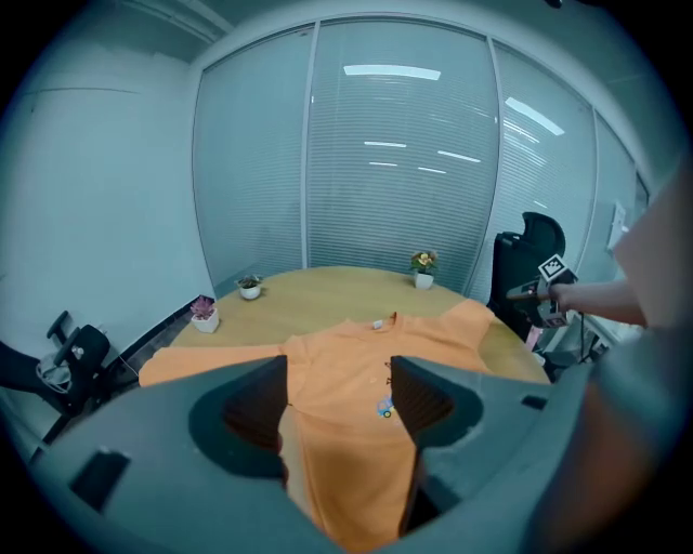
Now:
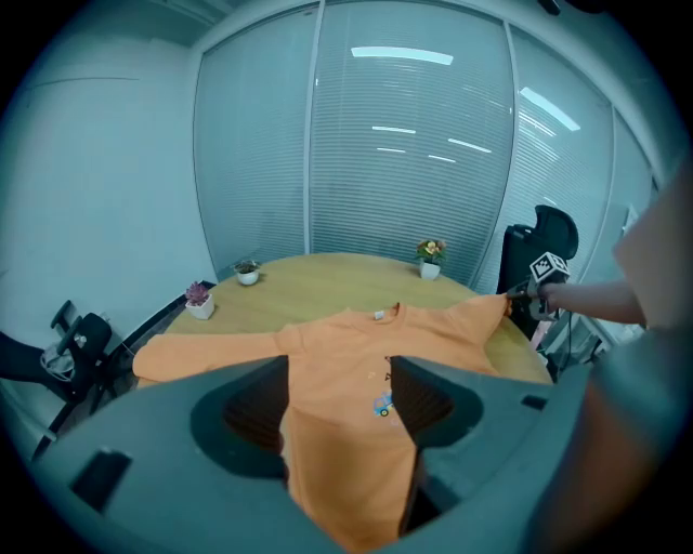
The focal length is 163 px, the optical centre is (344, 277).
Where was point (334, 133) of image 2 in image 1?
[328, 152]
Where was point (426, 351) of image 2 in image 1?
[423, 356]
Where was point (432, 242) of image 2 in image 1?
[425, 254]
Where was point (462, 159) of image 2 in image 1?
[452, 169]
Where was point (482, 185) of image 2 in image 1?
[470, 196]
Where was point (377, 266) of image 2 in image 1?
[373, 278]
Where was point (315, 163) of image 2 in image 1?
[311, 181]
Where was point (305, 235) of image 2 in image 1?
[303, 249]
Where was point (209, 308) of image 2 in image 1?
[214, 322]
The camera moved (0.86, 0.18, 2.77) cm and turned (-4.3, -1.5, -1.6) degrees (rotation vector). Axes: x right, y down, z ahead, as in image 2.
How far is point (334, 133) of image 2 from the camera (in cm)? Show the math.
Same point in image 1: (328, 152)
Lens distortion: too large to triangulate
Depth ≈ 69.7 cm
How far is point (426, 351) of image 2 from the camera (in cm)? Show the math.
Same point in image 1: (423, 356)
Lens distortion: too large to triangulate
Depth ≈ 30.6 cm
